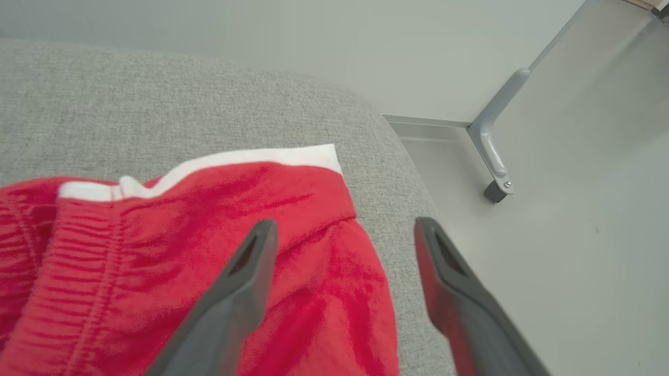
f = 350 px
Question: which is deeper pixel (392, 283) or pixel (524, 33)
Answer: pixel (524, 33)

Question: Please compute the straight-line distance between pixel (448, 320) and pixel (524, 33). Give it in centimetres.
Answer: 81.2 centimeters

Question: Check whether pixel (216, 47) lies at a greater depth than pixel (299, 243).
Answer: yes

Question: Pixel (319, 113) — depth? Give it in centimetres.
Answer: 27.6 centimeters

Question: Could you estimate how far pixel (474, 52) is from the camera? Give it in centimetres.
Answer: 73.1 centimeters

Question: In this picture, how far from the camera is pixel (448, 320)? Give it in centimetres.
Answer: 8.0 centimeters

